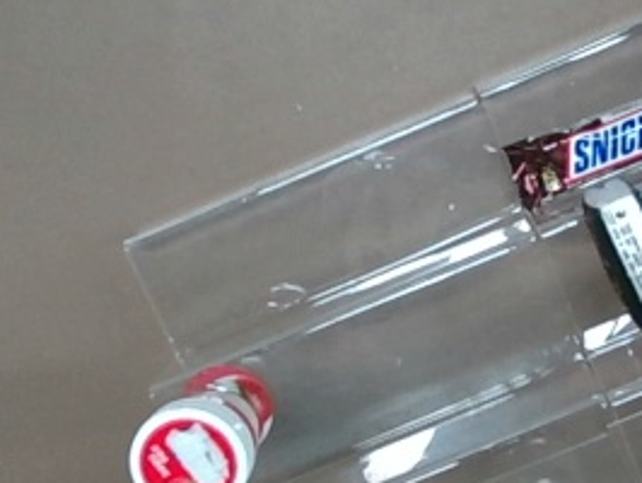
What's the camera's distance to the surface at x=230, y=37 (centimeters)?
It's roughly 58.1cm from the lens.

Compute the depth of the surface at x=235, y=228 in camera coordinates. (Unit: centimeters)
I'd estimate 58.7cm.

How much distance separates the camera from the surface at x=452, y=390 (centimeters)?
The camera is 58.3cm from the surface at x=452, y=390.

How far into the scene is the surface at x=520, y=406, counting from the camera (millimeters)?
Close to 562mm.

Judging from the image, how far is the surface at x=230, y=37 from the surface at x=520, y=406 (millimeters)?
They're about 278mm apart.

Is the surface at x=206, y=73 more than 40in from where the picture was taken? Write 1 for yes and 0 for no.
0

